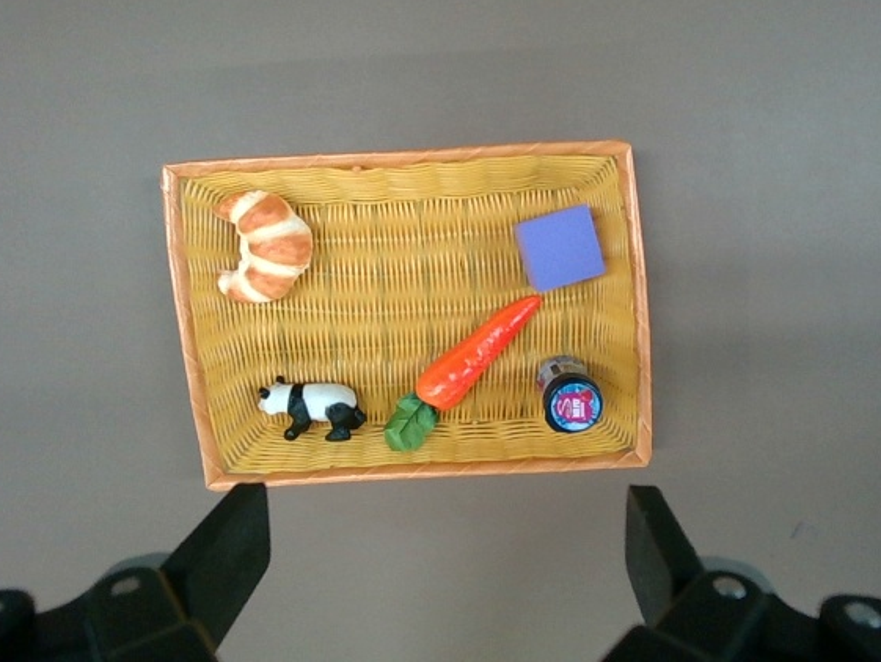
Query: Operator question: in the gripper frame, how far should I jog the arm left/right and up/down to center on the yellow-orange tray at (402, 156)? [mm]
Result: Move 59 millimetres left and 144 millimetres up.
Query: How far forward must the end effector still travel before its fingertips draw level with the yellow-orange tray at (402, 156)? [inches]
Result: Around 14.0 inches forward.
